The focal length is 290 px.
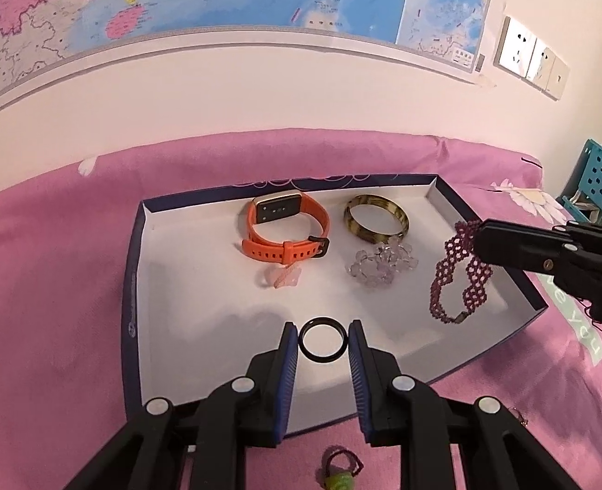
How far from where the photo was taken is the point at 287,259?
0.206 m

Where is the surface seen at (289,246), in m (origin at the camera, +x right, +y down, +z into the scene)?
(-0.008, 0.001, 0.200)

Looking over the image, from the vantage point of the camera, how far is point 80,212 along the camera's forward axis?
234mm

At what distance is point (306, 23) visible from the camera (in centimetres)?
21.5

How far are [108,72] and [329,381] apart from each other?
12.46 inches

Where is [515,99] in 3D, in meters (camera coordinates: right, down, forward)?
(0.356, -0.255, 0.334)

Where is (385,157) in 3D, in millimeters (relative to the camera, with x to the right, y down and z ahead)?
(103, -108, 328)

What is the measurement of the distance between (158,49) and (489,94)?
437mm

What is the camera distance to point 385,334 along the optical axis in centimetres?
17.8

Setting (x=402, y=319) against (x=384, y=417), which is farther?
(x=402, y=319)

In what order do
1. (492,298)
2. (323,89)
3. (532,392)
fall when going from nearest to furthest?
(532,392)
(492,298)
(323,89)

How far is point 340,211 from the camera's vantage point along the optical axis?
0.260m

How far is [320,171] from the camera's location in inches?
12.39

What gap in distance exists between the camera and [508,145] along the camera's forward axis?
1.341ft

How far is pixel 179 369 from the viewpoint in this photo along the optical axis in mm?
146

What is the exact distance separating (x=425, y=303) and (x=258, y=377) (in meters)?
0.158

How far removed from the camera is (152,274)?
0.621 ft

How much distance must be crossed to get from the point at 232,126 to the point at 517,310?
33.0 centimetres

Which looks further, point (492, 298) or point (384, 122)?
point (384, 122)

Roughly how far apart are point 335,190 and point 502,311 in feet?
0.622

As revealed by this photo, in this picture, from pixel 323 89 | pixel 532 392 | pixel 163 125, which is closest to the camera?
pixel 532 392

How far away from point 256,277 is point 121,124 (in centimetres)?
21.2

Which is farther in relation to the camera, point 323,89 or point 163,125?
point 323,89
